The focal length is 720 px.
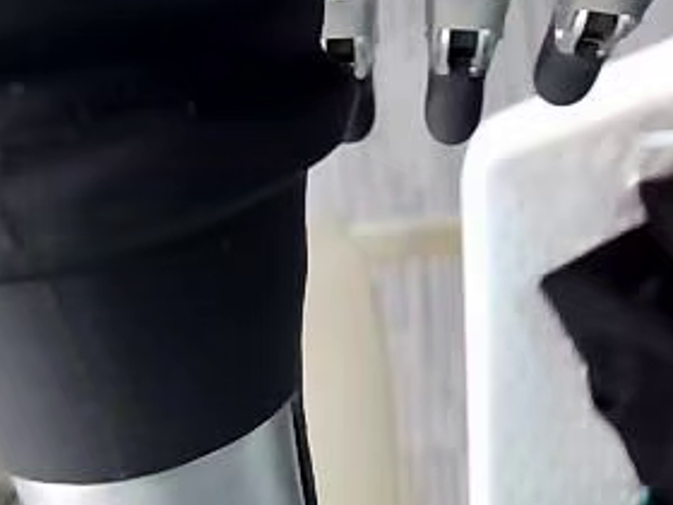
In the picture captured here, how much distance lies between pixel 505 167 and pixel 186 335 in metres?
0.298

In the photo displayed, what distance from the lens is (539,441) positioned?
1.175ft

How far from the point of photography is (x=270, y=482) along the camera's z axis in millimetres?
80

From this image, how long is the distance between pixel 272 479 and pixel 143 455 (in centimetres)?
1.5

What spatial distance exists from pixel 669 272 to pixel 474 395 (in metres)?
0.106

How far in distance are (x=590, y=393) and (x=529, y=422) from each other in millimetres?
33

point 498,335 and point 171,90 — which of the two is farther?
point 498,335

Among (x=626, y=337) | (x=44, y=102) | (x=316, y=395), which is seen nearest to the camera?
(x=44, y=102)

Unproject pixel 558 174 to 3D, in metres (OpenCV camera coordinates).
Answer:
(0.103, -0.036, 0.340)

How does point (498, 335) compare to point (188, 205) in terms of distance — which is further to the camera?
point (498, 335)

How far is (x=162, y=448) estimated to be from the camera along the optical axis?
73 millimetres

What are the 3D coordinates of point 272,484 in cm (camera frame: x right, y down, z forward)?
(-0.7, 2.6, 8.1)

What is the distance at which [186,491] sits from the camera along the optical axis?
0.248ft

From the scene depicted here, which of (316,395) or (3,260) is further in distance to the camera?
(316,395)

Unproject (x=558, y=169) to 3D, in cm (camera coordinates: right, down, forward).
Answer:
(10.3, -3.8, 33.9)

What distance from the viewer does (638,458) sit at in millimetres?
330

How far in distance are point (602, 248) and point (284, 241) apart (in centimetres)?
29.2

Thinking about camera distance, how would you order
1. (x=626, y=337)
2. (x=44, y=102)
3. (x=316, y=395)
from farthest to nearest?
1. (x=316, y=395)
2. (x=626, y=337)
3. (x=44, y=102)

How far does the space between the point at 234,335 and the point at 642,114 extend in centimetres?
25.4

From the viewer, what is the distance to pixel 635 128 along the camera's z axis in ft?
0.972

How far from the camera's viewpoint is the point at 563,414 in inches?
14.14

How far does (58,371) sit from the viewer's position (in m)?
0.068

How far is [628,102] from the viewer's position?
278 mm
